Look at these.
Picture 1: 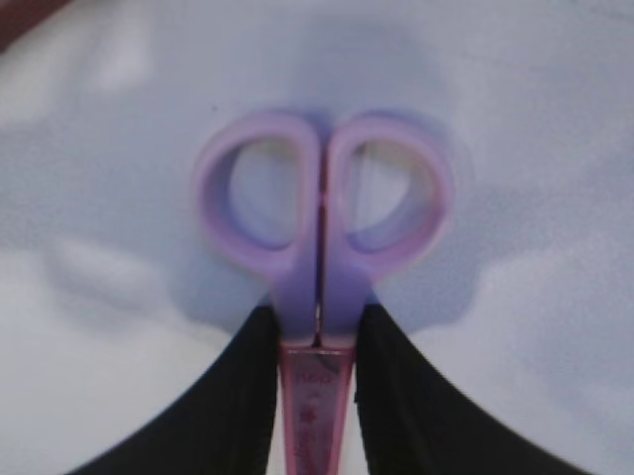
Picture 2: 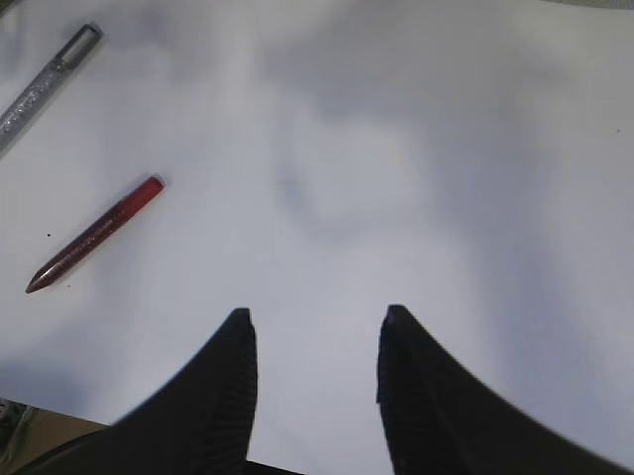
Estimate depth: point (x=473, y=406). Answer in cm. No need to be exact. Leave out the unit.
8

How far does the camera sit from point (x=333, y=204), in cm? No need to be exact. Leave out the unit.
34

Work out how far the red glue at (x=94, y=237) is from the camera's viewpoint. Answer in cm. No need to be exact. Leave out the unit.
35

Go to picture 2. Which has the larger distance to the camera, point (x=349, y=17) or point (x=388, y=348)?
point (x=349, y=17)

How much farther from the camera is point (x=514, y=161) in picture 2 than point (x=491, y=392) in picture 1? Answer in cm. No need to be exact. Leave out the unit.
19

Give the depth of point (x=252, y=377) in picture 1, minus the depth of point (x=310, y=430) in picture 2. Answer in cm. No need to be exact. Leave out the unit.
-27

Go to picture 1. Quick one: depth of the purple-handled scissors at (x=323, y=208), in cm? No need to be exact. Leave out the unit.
10

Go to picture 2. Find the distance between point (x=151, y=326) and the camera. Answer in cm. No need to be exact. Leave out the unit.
37

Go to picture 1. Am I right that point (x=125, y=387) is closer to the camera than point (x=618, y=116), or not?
No

